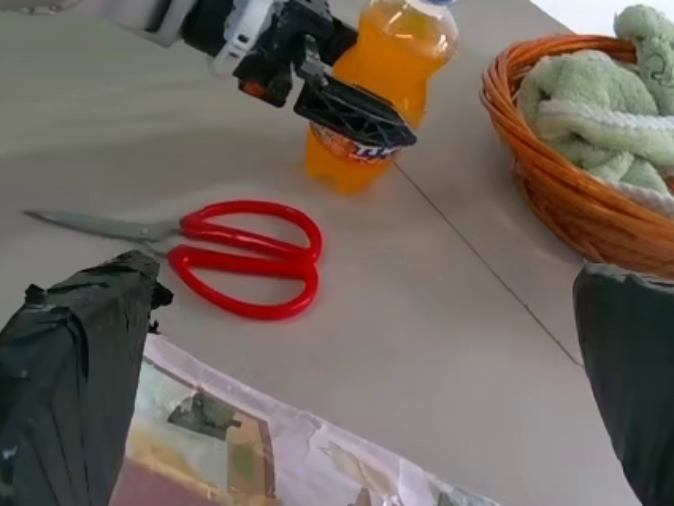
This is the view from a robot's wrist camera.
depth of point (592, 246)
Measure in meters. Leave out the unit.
0.392
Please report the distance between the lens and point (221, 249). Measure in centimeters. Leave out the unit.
32.8
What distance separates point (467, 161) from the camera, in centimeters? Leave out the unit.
45.6
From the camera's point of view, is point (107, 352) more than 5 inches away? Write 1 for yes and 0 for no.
0
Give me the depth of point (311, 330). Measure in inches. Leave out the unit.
12.1
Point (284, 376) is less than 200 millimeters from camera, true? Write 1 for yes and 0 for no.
0
